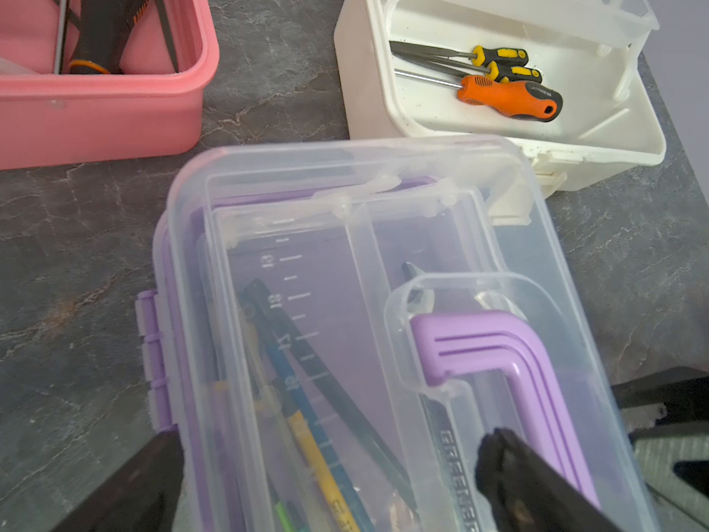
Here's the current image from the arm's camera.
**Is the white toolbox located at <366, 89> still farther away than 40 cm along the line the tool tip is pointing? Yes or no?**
No

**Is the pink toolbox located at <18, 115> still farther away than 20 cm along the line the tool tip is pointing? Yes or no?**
No

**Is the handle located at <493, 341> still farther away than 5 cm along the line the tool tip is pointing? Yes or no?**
No

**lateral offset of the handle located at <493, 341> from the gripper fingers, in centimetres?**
Measured left/right from the fingertips, the handle located at <493, 341> sits 5.6 cm to the right.

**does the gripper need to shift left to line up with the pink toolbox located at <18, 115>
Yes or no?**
Yes

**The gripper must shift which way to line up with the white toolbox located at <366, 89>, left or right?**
From the hand's current position, the white toolbox located at <366, 89> is to the right.

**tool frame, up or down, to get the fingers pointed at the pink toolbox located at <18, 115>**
For pointing at the pink toolbox located at <18, 115>, the required vertical shift in the gripper frame is up.

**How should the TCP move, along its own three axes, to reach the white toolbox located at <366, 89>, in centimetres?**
In the end effector's own frame, reaching the white toolbox located at <366, 89> takes a move of 2.8 cm to the right, 7.8 cm up and 18.9 cm forward.

